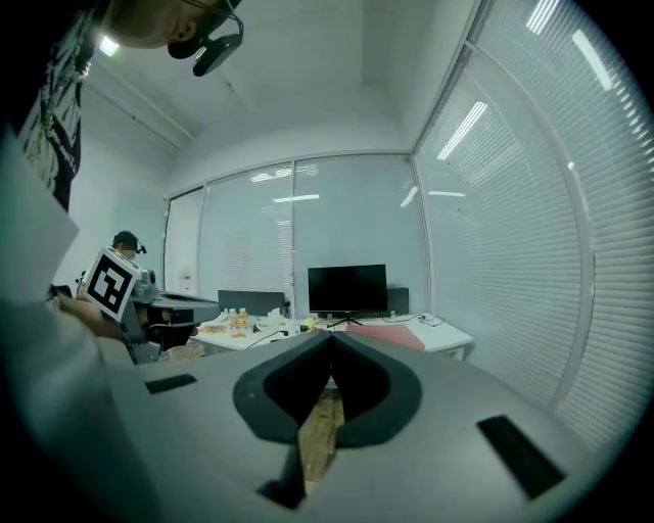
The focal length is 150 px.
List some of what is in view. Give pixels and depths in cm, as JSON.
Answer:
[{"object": "monitor", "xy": [346, 288], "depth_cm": 117.5}, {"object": "desk", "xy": [441, 335], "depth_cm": 79.5}]

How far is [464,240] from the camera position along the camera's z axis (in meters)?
0.782

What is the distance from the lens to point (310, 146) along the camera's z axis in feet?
4.766

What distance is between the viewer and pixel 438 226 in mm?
1056

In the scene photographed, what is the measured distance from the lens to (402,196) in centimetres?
130.2

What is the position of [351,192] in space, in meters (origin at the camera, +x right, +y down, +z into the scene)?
(0.198, -0.621, 1.370)

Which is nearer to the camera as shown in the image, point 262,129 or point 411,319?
point 411,319

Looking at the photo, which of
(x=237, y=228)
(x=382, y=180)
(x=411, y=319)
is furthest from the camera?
(x=237, y=228)

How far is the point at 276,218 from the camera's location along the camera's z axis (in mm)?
1462

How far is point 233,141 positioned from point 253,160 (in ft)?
2.047

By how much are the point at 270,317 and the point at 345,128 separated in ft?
6.852

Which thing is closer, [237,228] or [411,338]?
[411,338]

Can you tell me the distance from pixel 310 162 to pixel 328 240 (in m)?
0.851

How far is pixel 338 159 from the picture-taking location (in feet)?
4.598

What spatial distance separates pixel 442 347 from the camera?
67.4 cm

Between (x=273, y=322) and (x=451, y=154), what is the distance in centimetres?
180.0

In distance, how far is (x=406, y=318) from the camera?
116.9 centimetres

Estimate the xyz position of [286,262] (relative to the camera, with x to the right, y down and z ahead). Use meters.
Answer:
(-0.405, 0.027, 1.425)
